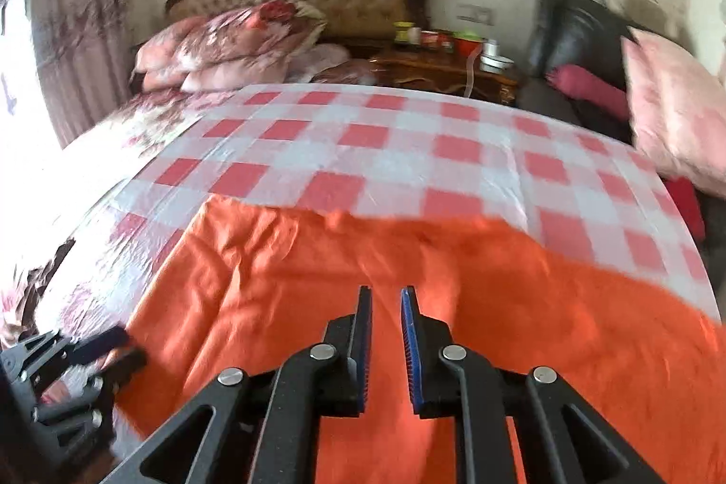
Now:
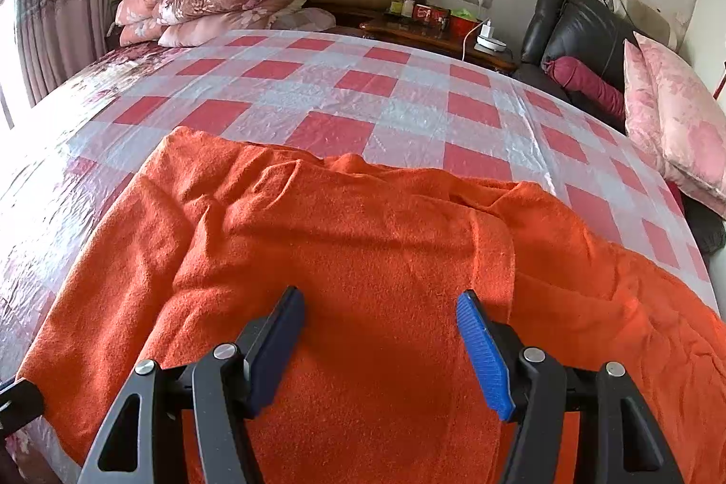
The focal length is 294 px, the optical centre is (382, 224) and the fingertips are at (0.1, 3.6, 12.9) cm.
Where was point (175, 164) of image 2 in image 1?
[214, 226]
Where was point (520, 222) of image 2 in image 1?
[479, 253]
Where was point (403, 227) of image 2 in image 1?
[373, 266]
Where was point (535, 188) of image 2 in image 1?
[494, 222]
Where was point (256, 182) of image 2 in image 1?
[271, 240]
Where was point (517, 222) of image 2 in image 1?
[476, 253]
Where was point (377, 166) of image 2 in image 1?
[362, 218]
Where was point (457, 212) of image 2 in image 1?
[416, 252]
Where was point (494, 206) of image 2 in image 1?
[454, 242]
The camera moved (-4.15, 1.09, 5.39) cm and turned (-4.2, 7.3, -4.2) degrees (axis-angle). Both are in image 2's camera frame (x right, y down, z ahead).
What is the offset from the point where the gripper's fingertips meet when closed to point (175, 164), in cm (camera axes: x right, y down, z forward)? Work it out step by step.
Match in image 1: (214, 226)
Lens distortion: too large to triangulate
Depth ≈ 14.2 cm
Right of the camera ≈ -12.5 cm
Down from the camera ≈ -3.6 cm
From the fingertips = (right, down, depth) − fingertips = (-12.5, -3.6, 14.2) − (0.1, 3.6, 12.9) = (-12.6, -7.2, 1.3) cm
Between the fingers? no
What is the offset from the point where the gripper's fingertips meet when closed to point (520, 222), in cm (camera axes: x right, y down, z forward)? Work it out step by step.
Match in image 1: (479, 253)
Lens distortion: too large to triangulate
Depth ≈ 16.5 cm
Right of the camera ≈ 8.4 cm
Down from the camera ≈ -0.1 cm
From the fingertips = (right, down, depth) − fingertips = (8.4, -0.1, 16.5) − (0.1, 3.6, 12.9) = (8.3, -3.7, 3.6) cm
Between the fingers? no
